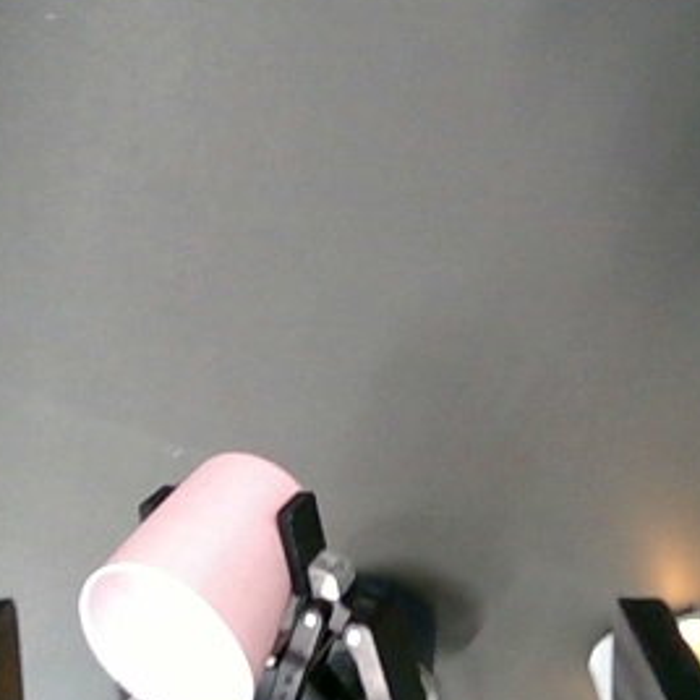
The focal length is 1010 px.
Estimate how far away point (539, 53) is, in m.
0.697
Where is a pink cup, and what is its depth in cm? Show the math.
Location: (144, 602)
Opposite edges: (119, 551), (282, 614)
Size in the image = √((282 − 119)² + (614 − 551)²) = 175 px
Physical size ≈ 6.9 cm
Depth = focal length × physical size / size in the image = 1010 × 6.9 / 175 = 39.8 cm
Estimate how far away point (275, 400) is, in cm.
92.3
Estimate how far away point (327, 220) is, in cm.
79.9
